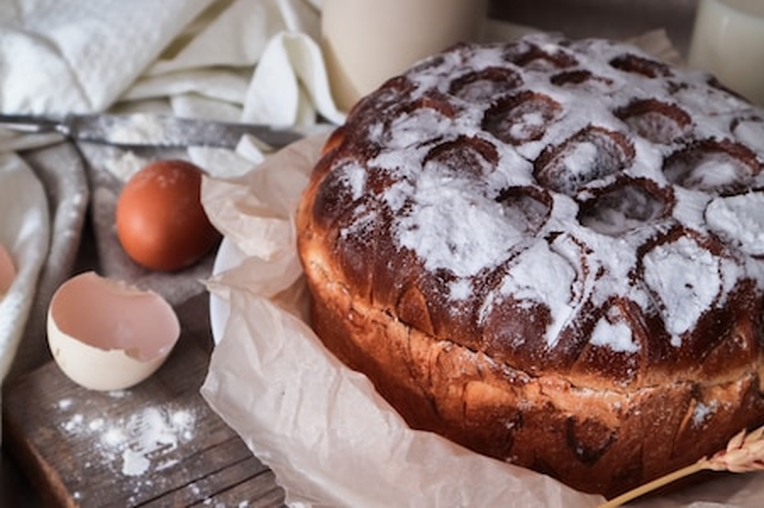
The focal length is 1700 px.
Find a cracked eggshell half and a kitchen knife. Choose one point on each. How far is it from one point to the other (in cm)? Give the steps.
Cracked eggshell half: pixel (109, 332), depth ~ 69.2 cm
Kitchen knife: pixel (100, 127), depth ~ 80.6 cm
Gap in the image plane ~ 9.2 cm
Depth gap = 80.6 - 69.2 = 11.4 cm
Total distance = sqrt(gap in the image plane**2 + depth gap**2) = sqrt(9.2**2 + 11.4**2) = 14.6 cm
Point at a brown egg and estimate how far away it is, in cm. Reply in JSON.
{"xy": [165, 215], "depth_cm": 73.2}
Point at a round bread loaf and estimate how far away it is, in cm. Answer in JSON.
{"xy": [576, 259], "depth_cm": 60.6}
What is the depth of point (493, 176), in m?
0.634
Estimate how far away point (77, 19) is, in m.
0.839
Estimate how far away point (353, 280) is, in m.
0.633
